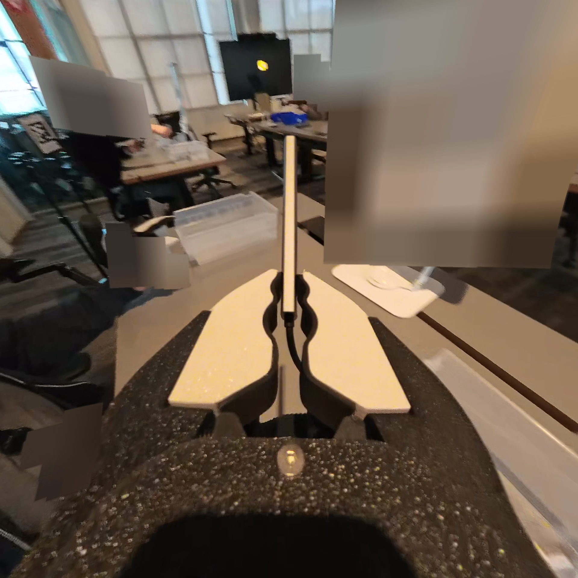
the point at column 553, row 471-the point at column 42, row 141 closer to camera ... the point at column 553, row 471
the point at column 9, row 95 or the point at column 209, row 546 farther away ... the point at column 9, row 95
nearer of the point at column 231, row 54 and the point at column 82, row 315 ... the point at column 82, row 315
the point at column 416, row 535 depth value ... 4 cm
